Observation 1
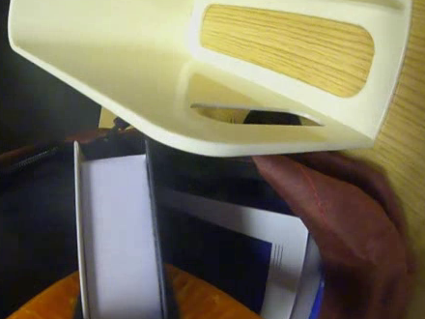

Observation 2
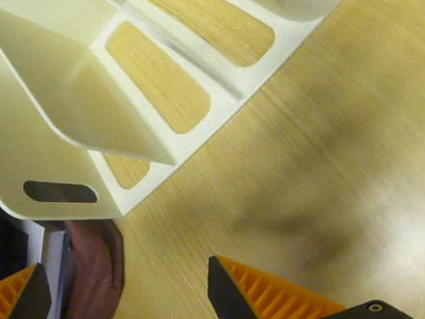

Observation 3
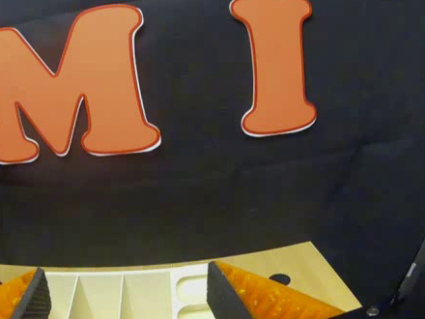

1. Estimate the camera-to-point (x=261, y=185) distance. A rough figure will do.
Estimated at 26 inches.
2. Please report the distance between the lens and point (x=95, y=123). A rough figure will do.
20 inches, roughly.
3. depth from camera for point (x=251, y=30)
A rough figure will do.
19 inches, roughly.
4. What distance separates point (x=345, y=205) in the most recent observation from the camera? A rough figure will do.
I'd estimate 29 inches.
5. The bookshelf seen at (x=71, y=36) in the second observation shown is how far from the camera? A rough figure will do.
12 inches or so.
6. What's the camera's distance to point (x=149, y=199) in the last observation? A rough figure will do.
It's 24 inches away.
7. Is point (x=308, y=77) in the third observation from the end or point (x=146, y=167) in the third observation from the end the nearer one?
It's point (x=146, y=167) in the third observation from the end.
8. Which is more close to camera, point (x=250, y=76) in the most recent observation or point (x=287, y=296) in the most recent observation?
Should be point (x=287, y=296) in the most recent observation.
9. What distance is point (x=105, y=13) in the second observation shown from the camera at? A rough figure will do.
That's 12 inches.
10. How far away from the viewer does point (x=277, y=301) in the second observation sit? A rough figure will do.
It's 4 inches away.
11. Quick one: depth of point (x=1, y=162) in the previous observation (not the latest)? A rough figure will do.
Close to 8 inches.
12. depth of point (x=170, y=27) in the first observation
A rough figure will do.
Maybe 11 inches.
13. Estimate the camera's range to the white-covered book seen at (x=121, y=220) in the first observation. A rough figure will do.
Estimated at 5 inches.
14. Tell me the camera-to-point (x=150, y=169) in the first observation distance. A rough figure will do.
Point (x=150, y=169) in the first observation sits about 5 inches away.
